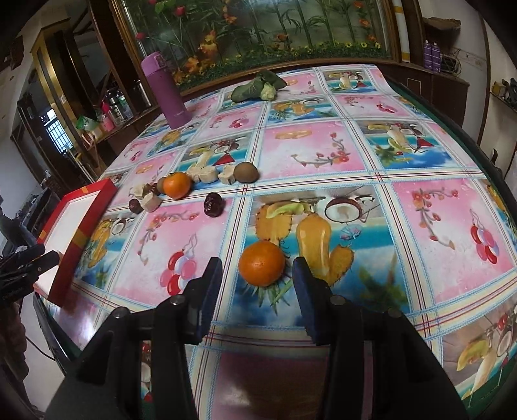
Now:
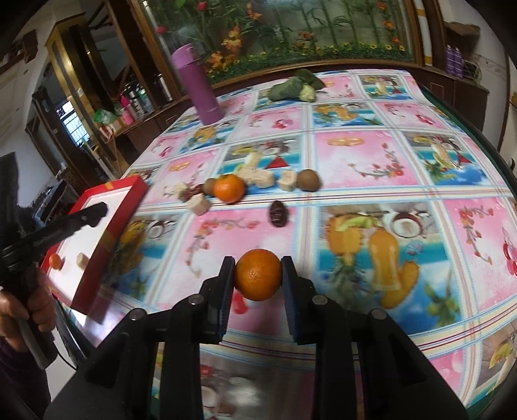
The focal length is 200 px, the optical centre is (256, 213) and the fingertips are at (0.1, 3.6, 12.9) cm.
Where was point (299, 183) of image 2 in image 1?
[236, 175]
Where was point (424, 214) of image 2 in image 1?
[366, 198]
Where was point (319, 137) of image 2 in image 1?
[269, 132]
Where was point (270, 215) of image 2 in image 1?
[205, 206]
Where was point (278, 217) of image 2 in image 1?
[209, 207]
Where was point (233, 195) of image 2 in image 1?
[178, 191]
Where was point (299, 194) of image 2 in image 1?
[238, 186]
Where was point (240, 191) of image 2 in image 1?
[186, 186]
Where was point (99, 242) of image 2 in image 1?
[71, 240]
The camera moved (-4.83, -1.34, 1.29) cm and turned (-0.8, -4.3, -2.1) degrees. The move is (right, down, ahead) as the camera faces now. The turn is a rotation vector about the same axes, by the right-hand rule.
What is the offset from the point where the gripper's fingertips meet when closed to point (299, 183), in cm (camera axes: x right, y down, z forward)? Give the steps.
Match in image 1: (236, 175)
Lens distortion: small
Without the rotation = (236, 175) rotated by (0.8, 4.3, 2.1) degrees = (252, 172)
Disparity in x = 252 - 299 = -47 px
Pixels from centre = 252 - 256 = -4 px
Depth = (focal length * move right - pixels from centre * move ahead) / disparity = (200 * (-4.83) - (-4) * 1.29) / (-47) = (-966 - (-5.16)) / (-47) = -960.84 / (-47) = 20.4 cm
Right of the camera: about 4.6 cm
Down from the camera: about -3.1 cm
Offset = (right, down, depth) - fingertips = (4.6, -3.1, 20.4) - (0.1, 3.6, 12.9) = (4.5, -6.7, 7.5) cm
Would the fingertips close on that exact spot? no
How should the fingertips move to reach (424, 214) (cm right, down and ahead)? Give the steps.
Match in image 1: (366, 198)
Lens distortion: too large to triangulate
Depth: about 14.0 cm
Right of the camera: about 16.2 cm
Down from the camera: about 0.1 cm
Offset = (right, down, depth) - fingertips = (16.2, 0.1, 14.0) - (0.1, 3.6, 12.9) = (16.1, -3.5, 1.1) cm
Would the fingertips close on that exact spot? no
